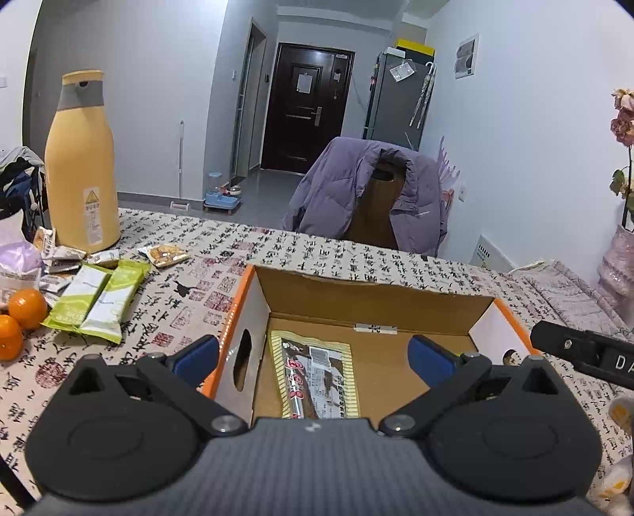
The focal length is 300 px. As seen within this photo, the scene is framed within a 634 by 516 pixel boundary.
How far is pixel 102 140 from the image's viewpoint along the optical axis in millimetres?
354

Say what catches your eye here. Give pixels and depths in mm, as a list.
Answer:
- tall yellow bottle (81, 167): 336 mm
- striped yellow snack packet (317, 377): 270 mm
- open cardboard box (380, 290): 345 mm
- purple jacket (336, 184): 1076 mm

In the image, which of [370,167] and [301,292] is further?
[370,167]

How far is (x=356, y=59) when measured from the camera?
3.71 meters

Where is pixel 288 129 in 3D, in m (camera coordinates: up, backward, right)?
(2.100, -4.299, -0.405)

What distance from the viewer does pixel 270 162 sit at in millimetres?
4538

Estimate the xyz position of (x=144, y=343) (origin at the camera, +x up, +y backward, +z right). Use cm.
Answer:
(-8.7, -28.1, -18.8)

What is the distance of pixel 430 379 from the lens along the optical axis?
11.4 cm

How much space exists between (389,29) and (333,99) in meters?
1.47

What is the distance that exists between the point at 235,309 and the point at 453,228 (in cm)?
186.0

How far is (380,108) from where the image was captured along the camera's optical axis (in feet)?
8.52

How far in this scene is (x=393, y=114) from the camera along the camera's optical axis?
2.60 metres

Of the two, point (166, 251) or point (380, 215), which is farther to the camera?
point (380, 215)

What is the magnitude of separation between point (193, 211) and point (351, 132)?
2902mm

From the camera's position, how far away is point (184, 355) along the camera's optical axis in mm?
103

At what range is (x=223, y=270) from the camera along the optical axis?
44.1 cm

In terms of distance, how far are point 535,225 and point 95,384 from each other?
4.503 ft

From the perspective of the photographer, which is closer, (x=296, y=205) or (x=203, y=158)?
(x=296, y=205)
